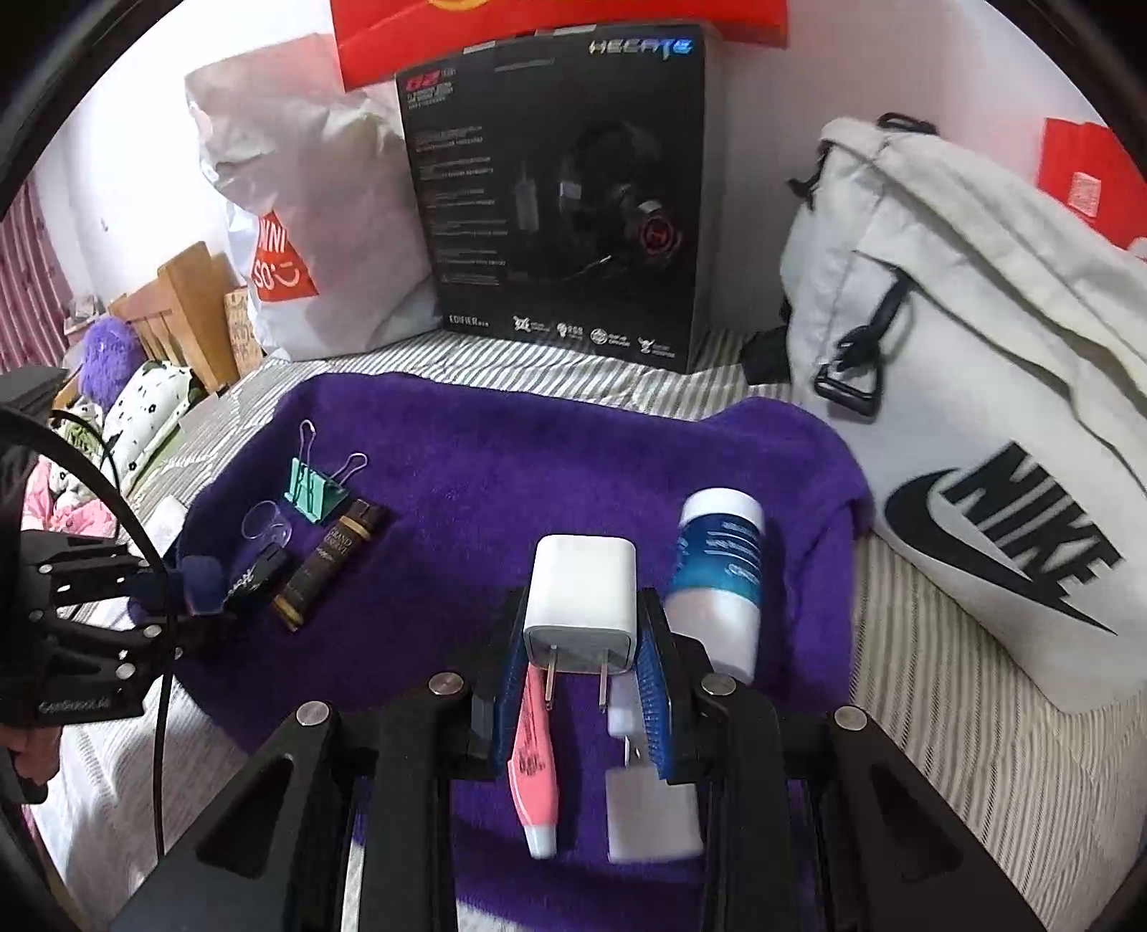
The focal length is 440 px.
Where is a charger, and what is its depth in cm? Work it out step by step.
Pixel: (583, 602)
Edges: (525, 619), (636, 626)
Size in pixels = √((636 − 525)² + (626 − 619)²) = 111 px
True size ≈ 2.7 cm
Distance from the camera = focal length × true size ÷ size in pixels = 440 × 2.7 ÷ 111 = 10.7 cm
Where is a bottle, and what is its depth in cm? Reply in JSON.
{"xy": [717, 573], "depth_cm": 14.8}
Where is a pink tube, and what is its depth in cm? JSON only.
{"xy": [534, 768], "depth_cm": 12.6}
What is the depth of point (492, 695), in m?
0.077
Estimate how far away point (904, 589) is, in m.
0.174
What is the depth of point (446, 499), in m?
0.224
